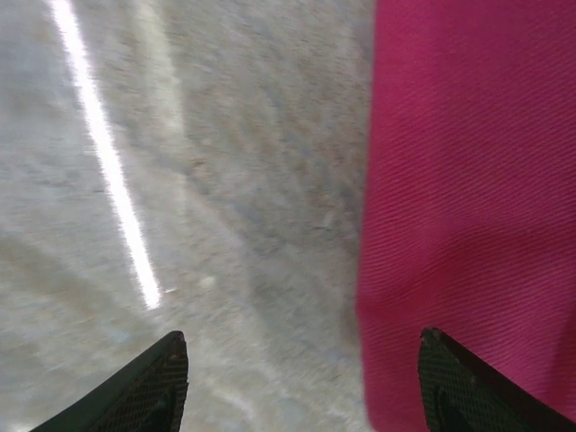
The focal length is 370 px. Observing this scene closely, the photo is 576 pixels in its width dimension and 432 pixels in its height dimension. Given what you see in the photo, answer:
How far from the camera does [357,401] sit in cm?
15.2

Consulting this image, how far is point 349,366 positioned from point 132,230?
0.096m

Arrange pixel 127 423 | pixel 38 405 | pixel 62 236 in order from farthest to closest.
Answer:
pixel 38 405 > pixel 62 236 > pixel 127 423

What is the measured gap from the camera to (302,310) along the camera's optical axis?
0.136 m

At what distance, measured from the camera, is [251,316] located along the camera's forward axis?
0.136 meters

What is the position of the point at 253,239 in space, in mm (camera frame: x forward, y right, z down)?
(126, -12, 8)

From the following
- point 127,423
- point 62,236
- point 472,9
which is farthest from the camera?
point 62,236

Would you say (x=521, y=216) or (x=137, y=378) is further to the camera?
(x=521, y=216)

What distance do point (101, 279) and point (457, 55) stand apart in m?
0.133

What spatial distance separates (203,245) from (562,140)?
0.378 feet

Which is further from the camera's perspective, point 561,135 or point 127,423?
point 561,135

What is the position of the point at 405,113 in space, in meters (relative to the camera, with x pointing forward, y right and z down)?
(0.110, 0.035, -0.031)

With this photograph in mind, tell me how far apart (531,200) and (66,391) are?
0.578 feet

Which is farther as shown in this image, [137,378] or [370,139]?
[370,139]

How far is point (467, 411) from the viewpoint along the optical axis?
69 mm

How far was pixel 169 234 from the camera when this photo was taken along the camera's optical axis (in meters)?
0.124

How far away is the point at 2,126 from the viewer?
11.0cm

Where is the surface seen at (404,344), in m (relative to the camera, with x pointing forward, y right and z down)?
(0.121, 0.038, 0.042)

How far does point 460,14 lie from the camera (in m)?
0.102

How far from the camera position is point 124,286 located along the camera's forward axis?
130mm

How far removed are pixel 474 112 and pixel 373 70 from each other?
0.032 metres

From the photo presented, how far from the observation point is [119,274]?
12.8 centimetres

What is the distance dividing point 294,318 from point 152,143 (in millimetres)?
78
